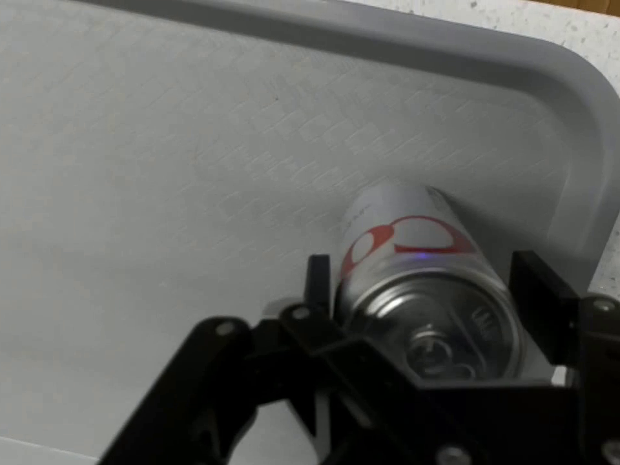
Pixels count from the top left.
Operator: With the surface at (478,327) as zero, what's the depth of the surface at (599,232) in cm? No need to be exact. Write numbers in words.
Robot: seven centimetres
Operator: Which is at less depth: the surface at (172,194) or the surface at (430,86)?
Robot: the surface at (430,86)
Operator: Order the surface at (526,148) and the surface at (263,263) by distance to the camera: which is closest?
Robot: the surface at (526,148)
